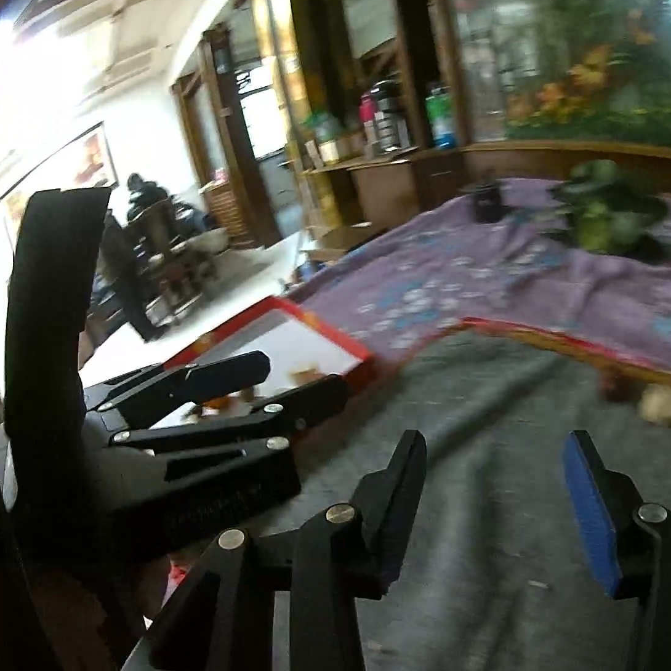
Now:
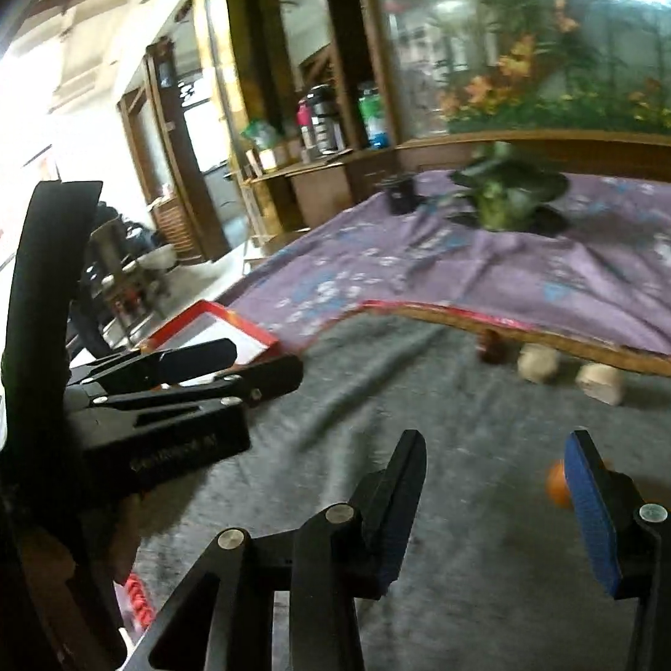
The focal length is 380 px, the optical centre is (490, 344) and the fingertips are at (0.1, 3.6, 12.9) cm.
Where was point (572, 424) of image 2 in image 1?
out of view
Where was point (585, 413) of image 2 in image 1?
out of view
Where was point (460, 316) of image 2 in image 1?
[576, 346]
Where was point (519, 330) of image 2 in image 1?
[639, 367]
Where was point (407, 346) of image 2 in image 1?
[522, 374]
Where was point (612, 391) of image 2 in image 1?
out of view
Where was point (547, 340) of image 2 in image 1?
[668, 380]
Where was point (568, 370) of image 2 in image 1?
out of view
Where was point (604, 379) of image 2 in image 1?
out of view
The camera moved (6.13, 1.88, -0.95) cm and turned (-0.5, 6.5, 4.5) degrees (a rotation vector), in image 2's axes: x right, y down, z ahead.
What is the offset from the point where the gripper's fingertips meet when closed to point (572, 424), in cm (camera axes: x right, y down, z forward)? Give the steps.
In image 1: out of view, so can't triangulate
Depth by eye ≈ 23.6 cm
Right of the camera ≈ 5.3 cm
Down from the camera ≈ 5.1 cm
From the fingertips = (right, down, depth) - fingertips = (5.3, 5.1, 23.6) - (0.1, 3.6, 12.9) = (5.2, 1.5, 10.7) cm
Between the fingers? no
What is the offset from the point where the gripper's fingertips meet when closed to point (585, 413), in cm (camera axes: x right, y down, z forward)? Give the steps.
In image 1: out of view, so can't triangulate
Depth by eye ≈ 24.1 cm
Right of the camera ≈ 6.2 cm
Down from the camera ≈ 4.5 cm
From the fingertips = (right, down, depth) - fingertips = (6.2, 4.5, 24.1) - (0.1, 3.6, 12.9) = (6.1, 0.9, 11.2) cm
Between the fingers? no
